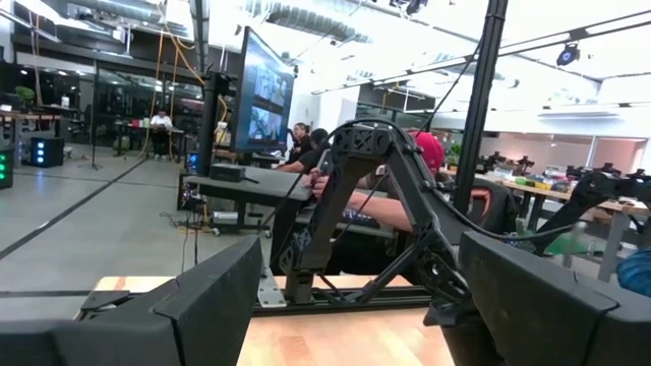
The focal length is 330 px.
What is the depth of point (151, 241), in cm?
318.0
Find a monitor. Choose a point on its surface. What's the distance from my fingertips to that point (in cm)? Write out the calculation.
Where the fingertips would meet: at (358, 243), depth ≈ 11.0 cm
Monitor: at (265, 82), depth ≈ 131.9 cm
Ahead = object depth - fingertip depth = 131.9 - 11.0 = 120.9 cm
Right of the fingertips ≈ -25.9 cm
Down from the fingertips ≈ -43.3 cm
Total distance = √(ahead² + right² + down²) = √(120.9² + (-25.9)² + (-43.3)²) = 131.0 cm
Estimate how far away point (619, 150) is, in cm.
491.1
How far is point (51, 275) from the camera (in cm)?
233.8
